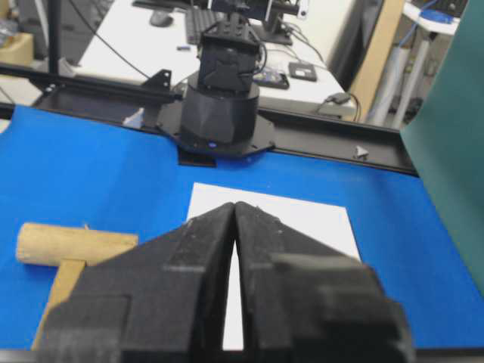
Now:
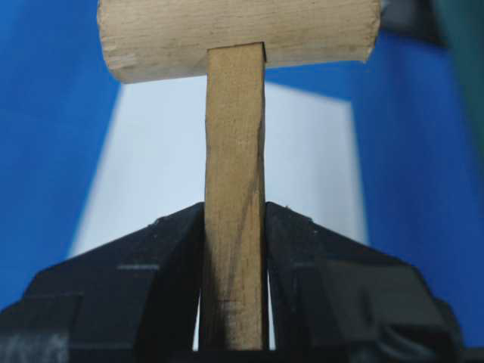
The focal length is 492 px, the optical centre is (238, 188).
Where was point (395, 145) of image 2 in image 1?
[382, 233]
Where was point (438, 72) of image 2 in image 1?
[412, 189]
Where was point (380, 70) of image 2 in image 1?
[367, 189]
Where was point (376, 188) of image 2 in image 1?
[369, 258]
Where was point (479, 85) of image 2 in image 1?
[437, 191]
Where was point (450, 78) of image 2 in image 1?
[422, 193]
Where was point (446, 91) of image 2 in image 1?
[419, 201]
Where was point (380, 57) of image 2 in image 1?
[366, 181]
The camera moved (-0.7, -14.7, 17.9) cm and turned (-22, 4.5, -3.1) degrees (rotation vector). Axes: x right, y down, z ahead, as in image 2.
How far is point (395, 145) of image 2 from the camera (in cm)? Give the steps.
In image 1: (382, 233)
Lens distortion: small
Corrected for the turn = (382, 233) rotated by (22, -4.5, 3.1) degrees = (348, 48)
Disparity in y = 48 - 145 = -97 px
Pixels from centre = 48 - 188 = -140 px
Depth = (focal length * move down - pixels from centre * move ahead) / disparity = (492 * (-14.7) - (-140) * 17.9) / (-97) = (-7232.4 - (-2506)) / (-97) = -4726.4 / (-97) = 48.7 cm
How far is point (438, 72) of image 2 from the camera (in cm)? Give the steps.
In image 1: (412, 189)
Lens distortion: small
Corrected for the turn = (412, 189) rotated by (22, -4.5, 3.1) degrees = (385, 2)
Disparity in y = 2 - 72 = -70 px
Pixels from centre = 2 - 188 = -186 px
Depth = (focal length * move down - pixels from centre * move ahead) / disparity = (492 * (-14.7) - (-186) * 17.9) / (-70) = (-7232.4 - (-3329.4)) / (-70) = -3903 / (-70) = 55.8 cm
